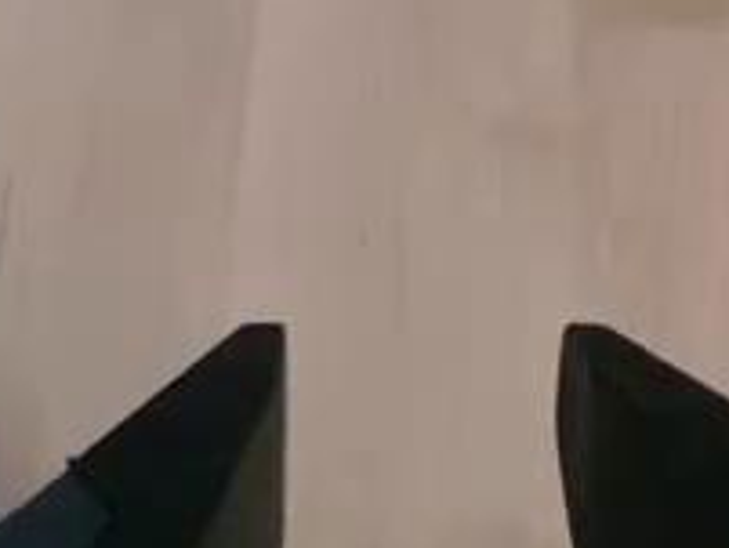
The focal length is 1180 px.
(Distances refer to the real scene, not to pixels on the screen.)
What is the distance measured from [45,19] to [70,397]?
0.399 ft

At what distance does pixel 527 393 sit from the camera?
32.2 centimetres

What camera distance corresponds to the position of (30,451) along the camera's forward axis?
316 millimetres

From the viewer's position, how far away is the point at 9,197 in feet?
1.116

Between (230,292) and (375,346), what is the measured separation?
43mm

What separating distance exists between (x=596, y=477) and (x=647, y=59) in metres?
0.272

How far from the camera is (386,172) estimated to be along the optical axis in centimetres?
34.1

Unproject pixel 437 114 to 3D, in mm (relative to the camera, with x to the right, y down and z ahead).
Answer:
(21, -47, 347)

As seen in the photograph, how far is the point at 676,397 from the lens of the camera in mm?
93

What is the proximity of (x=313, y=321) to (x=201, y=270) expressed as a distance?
3.5 centimetres

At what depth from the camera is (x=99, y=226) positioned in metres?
0.337

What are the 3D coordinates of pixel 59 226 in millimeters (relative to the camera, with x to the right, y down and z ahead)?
(-89, -14, 337)

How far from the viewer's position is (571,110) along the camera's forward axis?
1.135 feet

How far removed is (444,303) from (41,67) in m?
0.143

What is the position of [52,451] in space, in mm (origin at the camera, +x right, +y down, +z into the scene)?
(-84, 48, 317)

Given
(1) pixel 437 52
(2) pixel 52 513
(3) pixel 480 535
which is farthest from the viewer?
(1) pixel 437 52

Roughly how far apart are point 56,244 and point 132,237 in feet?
0.073

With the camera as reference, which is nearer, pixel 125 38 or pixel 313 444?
pixel 313 444

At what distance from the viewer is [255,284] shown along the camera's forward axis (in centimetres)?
33.1

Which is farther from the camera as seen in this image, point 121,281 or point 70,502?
point 121,281

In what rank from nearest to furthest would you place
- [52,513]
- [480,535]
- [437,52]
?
[52,513], [480,535], [437,52]

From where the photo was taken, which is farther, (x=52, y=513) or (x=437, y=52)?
(x=437, y=52)

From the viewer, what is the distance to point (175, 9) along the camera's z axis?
36.1 centimetres
